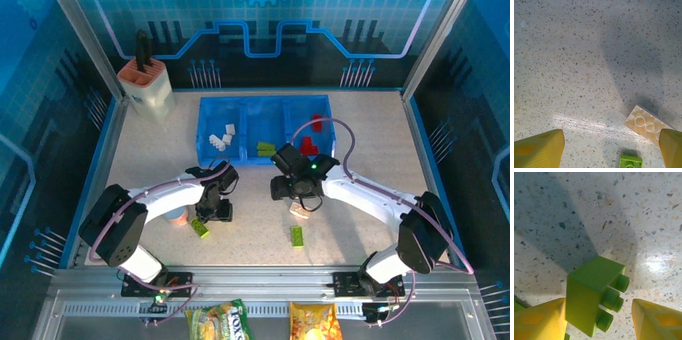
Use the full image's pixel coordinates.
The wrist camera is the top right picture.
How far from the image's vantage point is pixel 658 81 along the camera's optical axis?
18.1cm

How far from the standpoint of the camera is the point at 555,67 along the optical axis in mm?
210

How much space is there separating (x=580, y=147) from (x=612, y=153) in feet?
0.16

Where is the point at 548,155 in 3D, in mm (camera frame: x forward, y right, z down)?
(74, -26, 38)

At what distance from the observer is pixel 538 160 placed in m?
0.06

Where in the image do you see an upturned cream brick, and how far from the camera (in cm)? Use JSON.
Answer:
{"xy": [649, 125], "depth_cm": 16.7}

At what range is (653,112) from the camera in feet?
0.61

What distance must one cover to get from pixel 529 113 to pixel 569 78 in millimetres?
90

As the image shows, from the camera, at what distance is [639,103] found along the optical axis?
0.19 metres

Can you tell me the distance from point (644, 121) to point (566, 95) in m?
0.12

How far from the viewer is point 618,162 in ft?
0.67

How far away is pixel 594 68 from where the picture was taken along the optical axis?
0.20 metres

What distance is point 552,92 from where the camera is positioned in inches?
8.47

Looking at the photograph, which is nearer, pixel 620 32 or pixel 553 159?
pixel 553 159

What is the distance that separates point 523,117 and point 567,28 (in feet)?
0.52

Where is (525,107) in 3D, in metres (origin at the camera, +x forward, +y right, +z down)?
(0.228, -0.116, 0.038)

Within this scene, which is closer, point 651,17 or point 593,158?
point 651,17

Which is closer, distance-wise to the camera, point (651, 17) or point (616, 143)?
point (651, 17)
